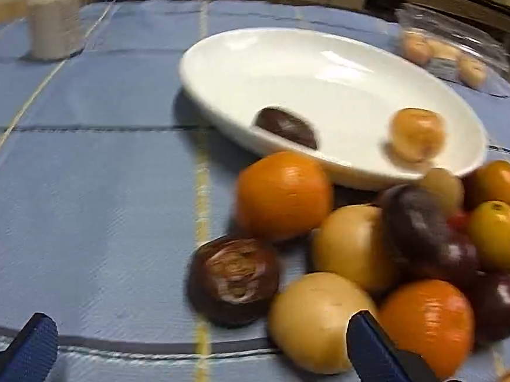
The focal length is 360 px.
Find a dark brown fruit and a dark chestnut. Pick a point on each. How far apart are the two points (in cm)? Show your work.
Dark brown fruit: pixel (232, 273), depth ~ 15.0 cm
Dark chestnut: pixel (499, 297), depth ~ 12.7 cm
Gap across the image ~ 13.1 cm
Depth gap = 15.0 - 12.7 = 2.3 cm
Straight-line distance = sqrt(gap across the image**2 + depth gap**2) = sqrt(13.1**2 + 2.3**2) = 13.3 cm
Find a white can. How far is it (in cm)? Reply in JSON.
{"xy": [53, 3], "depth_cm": 31.4}
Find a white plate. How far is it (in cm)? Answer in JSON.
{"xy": [343, 85], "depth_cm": 32.1}
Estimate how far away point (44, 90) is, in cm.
31.0
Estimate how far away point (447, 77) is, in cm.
39.1
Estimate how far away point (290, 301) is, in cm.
13.7
